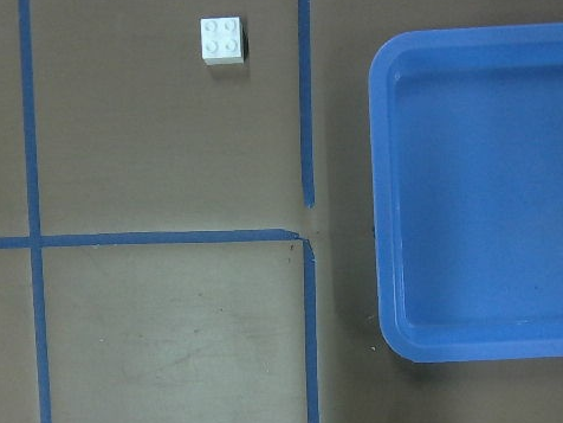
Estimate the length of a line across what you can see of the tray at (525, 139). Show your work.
Physical size ~ 26.2 cm
Opposite edges: (521, 26), (535, 356)
Size in pixels = sqrt((535 - 521)**2 + (356 - 26)**2) = 330 px
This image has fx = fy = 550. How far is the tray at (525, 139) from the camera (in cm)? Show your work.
Distance from the camera = focal length * physical size / size in pixels = 550 * 26.2 / 330 = 43.7 cm
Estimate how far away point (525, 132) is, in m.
0.46
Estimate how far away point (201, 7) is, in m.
0.47
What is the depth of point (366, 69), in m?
0.47
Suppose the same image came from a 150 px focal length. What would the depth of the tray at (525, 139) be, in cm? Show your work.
Distance from the camera = focal length * physical size / size in pixels = 150 * 26.2 / 330 = 11.9 cm
